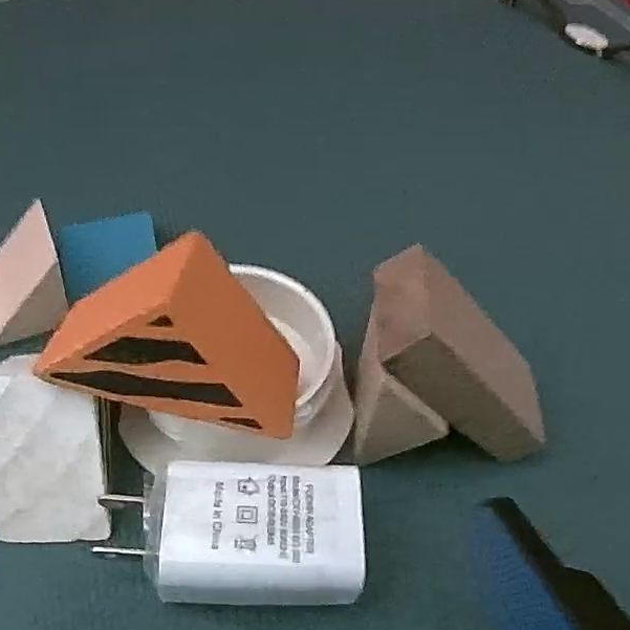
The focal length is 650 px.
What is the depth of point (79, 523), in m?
0.15
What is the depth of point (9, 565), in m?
0.14
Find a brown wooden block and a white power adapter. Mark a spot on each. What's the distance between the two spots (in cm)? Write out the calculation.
Brown wooden block: pixel (441, 346), depth ~ 12.8 cm
White power adapter: pixel (226, 530), depth ~ 12.9 cm
Gap in the image plane ~ 5.8 cm
Depth gap = 12.9 - 12.8 = 0.1 cm
Distance = sqrt(gap in the image plane**2 + depth gap**2) = sqrt(5.8**2 + 0.1**2) = 5.8 cm
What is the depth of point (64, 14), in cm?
34.8
